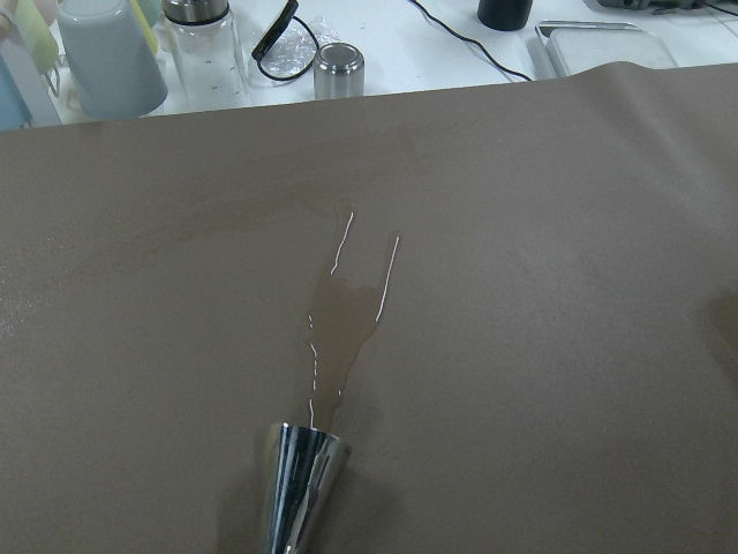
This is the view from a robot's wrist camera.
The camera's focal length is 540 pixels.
Tell me the distance from the viewpoint to the spot at (581, 515). Give it in centimeters. Just the number. 26.6
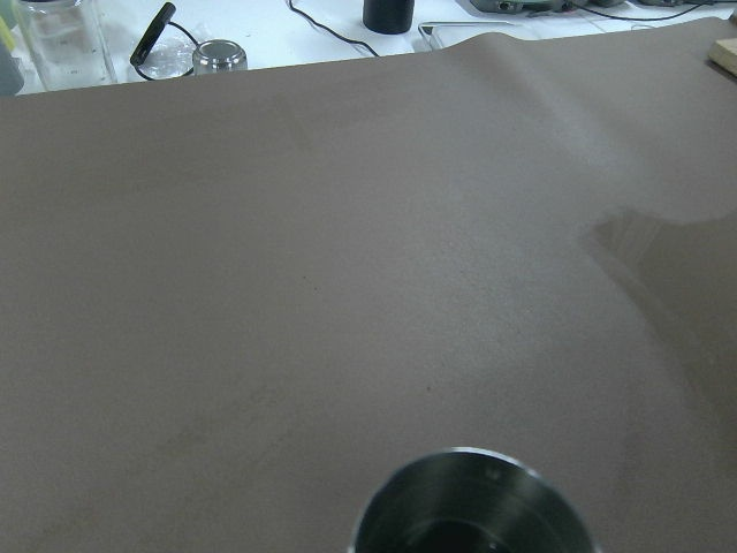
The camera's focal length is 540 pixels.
Tell me the distance from the viewpoint to the spot at (38, 211). Give it in centimeters. Just the number. 31.2
